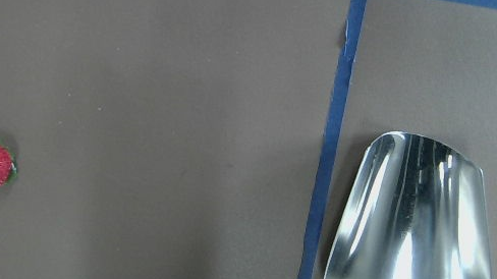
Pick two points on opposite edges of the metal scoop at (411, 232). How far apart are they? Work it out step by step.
True span: about 9.1 cm
Opposite edges: (337, 232), (487, 232)
Span in pixels = 487 - 337 = 150 px
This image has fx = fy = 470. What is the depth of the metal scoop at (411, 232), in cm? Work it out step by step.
Depth = focal length * true span / span in pixels = 470 * 9.1 / 150 = 28.5 cm
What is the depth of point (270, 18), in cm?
31.5
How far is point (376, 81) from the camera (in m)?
0.310
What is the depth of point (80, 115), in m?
0.327
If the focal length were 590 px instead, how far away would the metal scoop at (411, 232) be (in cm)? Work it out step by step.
Depth = focal length * true span / span in pixels = 590 * 9.1 / 150 = 35.8 cm
